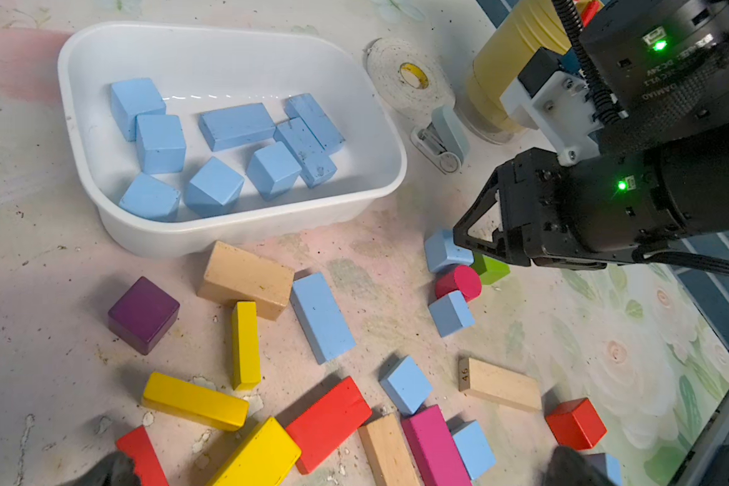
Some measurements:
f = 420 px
Scanning the image left to right, which of the blue cube seen at x=137, y=99 or the blue brick seen at x=321, y=318 would the arm reach last?
The blue brick.

Imagine looking back at the camera from the far side of the scene. Would the blue cube seen at x=137, y=99 be on your right or left compared to the blue brick seen at x=321, y=318?
Right.

Does hugging the left side of the frame give more or less clearance from the white tub seen at x=212, y=68 than hugging the right side?
Less.

To set a cup down right next to the white tub seen at x=212, y=68, which side of the image should it go on, right or left?
Left.

